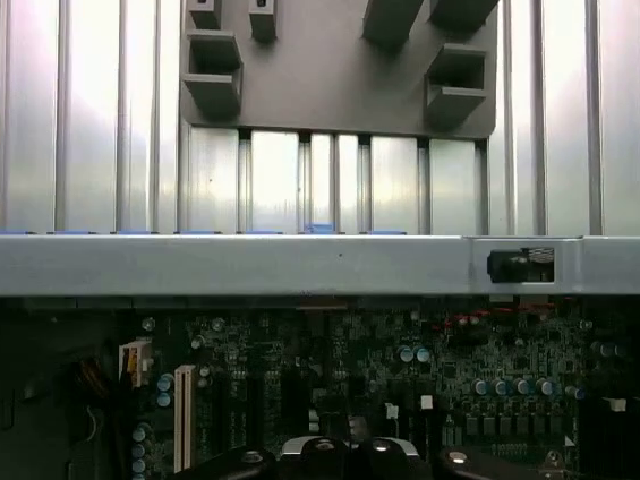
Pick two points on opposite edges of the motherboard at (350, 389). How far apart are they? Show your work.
Physical size ≈ 27.9 cm
Endpoints: (134, 400), (587, 378)
Size in the image = √((587 - 134)² + (400 - 378)²) = 454 px
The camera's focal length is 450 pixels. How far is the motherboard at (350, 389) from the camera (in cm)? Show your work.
Distance = focal length · physical size / size in the image = 450 · 27.9 / 454 = 27.7 cm
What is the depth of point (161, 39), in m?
0.30
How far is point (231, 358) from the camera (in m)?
0.27
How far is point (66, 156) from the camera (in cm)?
28.9
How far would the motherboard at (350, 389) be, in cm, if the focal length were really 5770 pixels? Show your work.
Distance = focal length · physical size / size in the image = 5770 · 27.9 / 454 = 354.6 cm
